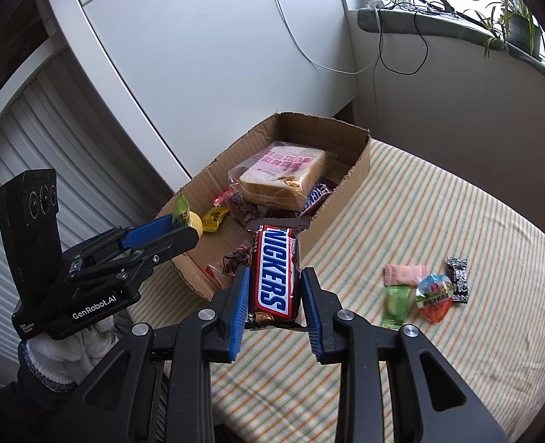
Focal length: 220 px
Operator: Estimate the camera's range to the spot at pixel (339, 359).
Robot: 0.065 meters
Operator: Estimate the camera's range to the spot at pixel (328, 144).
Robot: 0.300 meters
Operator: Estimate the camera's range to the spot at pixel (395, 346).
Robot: 0.062 meters
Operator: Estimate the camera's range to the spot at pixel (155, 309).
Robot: 0.252 meters
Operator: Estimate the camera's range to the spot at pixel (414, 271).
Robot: 0.188 meters
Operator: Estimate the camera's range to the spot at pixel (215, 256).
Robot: 0.268 meters
